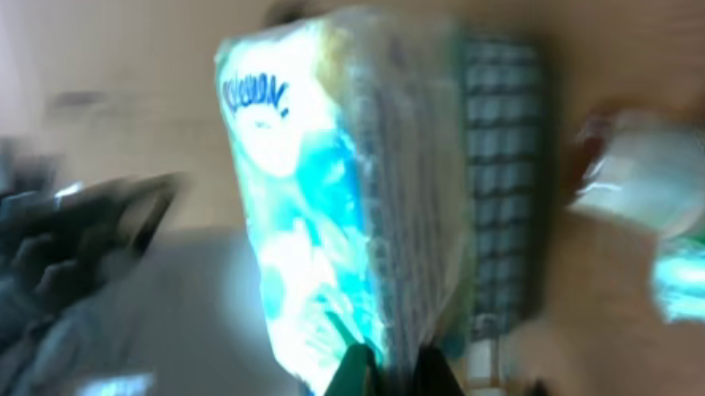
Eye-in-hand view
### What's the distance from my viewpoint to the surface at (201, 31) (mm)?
approximately 851 millimeters

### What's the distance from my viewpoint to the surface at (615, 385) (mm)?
approximately 431 millimeters

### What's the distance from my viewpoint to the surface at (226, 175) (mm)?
approximately 925 millimeters

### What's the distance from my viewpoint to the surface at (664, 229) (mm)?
approximately 259 millimeters

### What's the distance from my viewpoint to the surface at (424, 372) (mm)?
approximately 81 millimeters

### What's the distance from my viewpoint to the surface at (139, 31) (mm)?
approximately 852 millimeters

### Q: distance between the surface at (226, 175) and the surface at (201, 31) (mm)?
approximately 243 millimeters

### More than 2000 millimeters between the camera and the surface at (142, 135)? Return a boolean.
false

